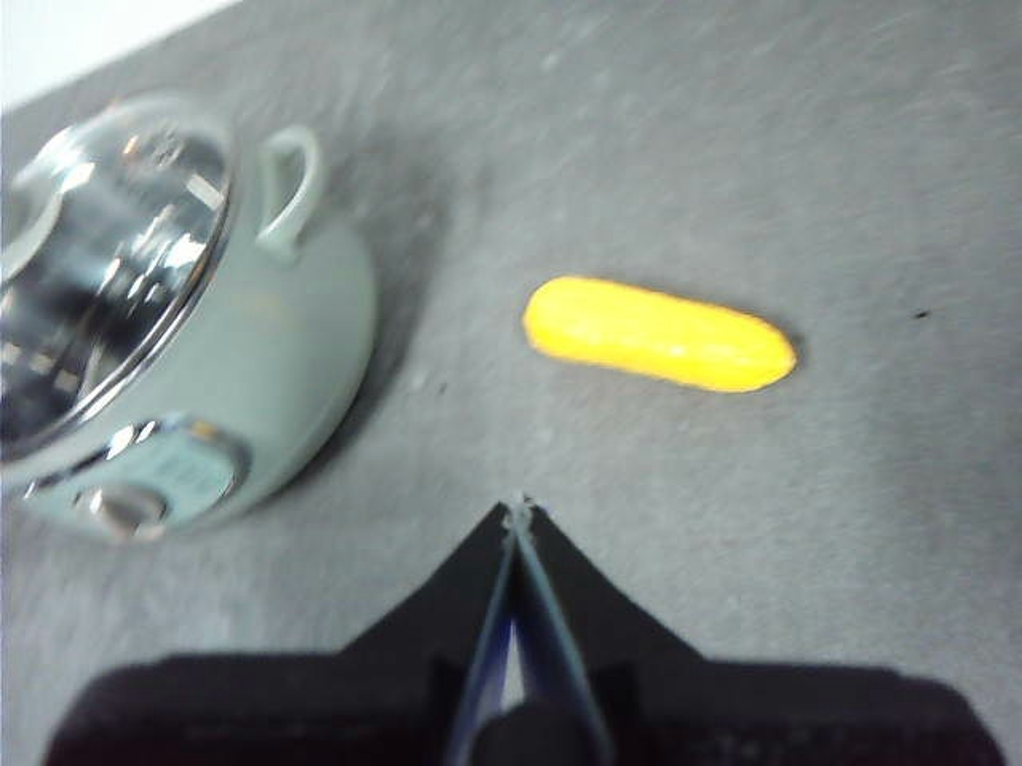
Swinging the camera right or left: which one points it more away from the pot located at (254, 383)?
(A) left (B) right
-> B
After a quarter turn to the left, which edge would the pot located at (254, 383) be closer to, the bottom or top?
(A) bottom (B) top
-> A
